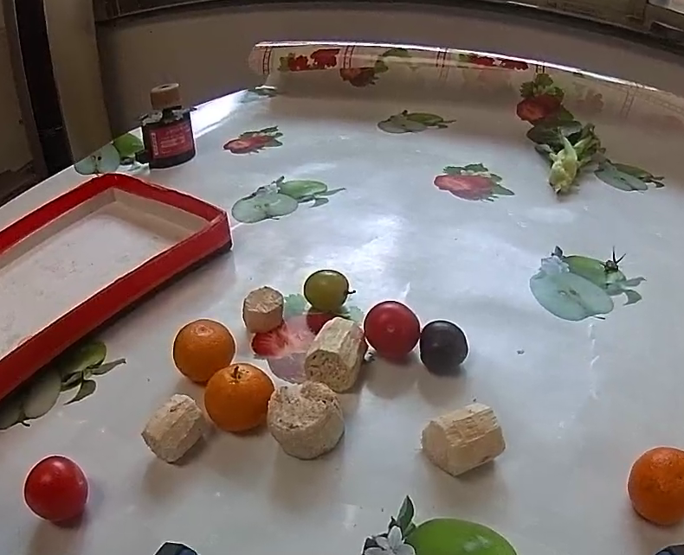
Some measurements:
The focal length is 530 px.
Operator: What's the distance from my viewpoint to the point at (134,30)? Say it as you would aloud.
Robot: One hundred ninety-one centimetres.
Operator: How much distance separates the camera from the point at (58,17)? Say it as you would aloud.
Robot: One hundred sixty-five centimetres.
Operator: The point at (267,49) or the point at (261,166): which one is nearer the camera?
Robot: The point at (261,166).
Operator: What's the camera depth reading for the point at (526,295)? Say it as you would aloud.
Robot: Thirty-five centimetres.
